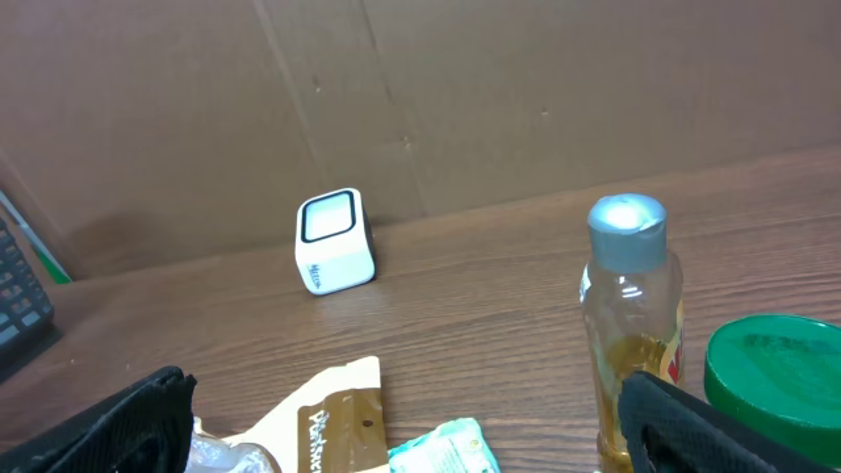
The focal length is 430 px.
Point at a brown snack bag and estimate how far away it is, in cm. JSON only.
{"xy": [319, 432], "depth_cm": 28.8}
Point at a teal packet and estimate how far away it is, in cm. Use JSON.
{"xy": [451, 451], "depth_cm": 25.8}
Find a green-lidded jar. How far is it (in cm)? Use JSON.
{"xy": [772, 375], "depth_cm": 18.4}
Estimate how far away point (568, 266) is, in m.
0.435
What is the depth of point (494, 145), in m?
0.583
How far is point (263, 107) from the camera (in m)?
0.627
